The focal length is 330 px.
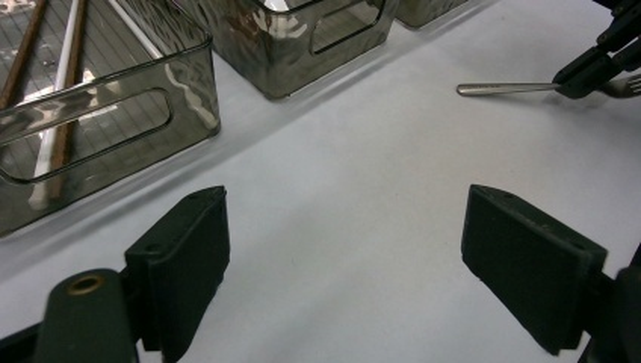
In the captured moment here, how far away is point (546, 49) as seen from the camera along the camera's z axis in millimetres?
365

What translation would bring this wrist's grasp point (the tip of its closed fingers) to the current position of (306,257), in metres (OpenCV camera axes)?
(-0.018, 0.039, 0.089)

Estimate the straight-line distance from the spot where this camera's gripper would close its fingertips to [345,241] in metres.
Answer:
0.103

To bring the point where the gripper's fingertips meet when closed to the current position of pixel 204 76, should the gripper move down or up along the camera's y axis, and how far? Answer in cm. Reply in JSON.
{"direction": "up", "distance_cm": 7.0}

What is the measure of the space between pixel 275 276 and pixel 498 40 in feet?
1.149

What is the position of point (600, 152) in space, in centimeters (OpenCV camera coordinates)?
(24.9, -2.7, 28.9)

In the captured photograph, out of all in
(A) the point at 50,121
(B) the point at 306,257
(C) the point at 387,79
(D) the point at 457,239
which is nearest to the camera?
(A) the point at 50,121

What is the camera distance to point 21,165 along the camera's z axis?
0.204 meters

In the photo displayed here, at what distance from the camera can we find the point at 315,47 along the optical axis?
9.94 inches

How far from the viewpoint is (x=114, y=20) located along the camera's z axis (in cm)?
28.8

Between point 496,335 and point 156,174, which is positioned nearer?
point 496,335

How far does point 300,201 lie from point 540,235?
16.4 cm

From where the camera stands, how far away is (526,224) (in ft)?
0.242

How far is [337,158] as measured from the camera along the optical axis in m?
0.246

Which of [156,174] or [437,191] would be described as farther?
[437,191]

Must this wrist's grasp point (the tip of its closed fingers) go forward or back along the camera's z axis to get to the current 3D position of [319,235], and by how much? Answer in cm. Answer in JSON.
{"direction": "forward", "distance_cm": 9.8}

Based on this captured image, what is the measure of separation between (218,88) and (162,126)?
8.0 cm

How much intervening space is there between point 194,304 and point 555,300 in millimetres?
78

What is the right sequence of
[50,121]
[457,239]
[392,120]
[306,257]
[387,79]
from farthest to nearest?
[387,79]
[392,120]
[457,239]
[306,257]
[50,121]

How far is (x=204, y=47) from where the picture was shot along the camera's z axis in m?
0.178

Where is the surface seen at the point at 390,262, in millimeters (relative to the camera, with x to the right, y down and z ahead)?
(45, 51, 209)

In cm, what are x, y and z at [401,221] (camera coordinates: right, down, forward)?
(5.6, 2.7, 22.5)

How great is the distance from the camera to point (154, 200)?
0.208m

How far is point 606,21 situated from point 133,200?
57.2 centimetres

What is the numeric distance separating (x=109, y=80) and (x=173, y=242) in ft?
0.422

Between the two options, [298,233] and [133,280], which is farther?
[298,233]

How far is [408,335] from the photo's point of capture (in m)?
0.187
